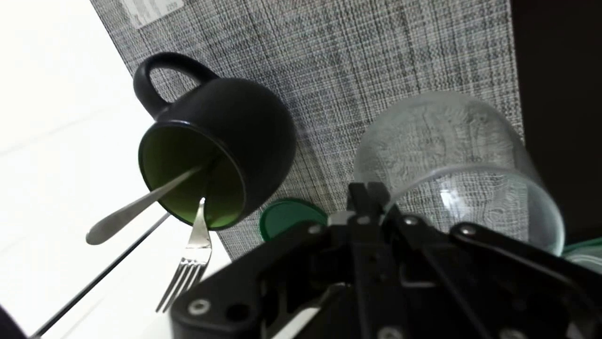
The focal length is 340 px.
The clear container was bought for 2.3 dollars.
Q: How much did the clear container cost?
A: 2.3 dollars
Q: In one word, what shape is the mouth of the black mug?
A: Round
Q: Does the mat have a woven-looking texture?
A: Yes, it does.
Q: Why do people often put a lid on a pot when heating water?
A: A lid traps heat and steam, so the water boils sooner.
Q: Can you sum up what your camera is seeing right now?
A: My dark gripper is at a clear container on a grey woven mat, beside a tipped-over black mug with cutlery in its mouth and a small green object.
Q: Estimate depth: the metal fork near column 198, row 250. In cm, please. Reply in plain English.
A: Depth: 24.6 cm.
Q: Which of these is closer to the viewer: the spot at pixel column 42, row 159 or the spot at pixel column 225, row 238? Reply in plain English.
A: The spot at pixel column 225, row 238 is the nearer one.
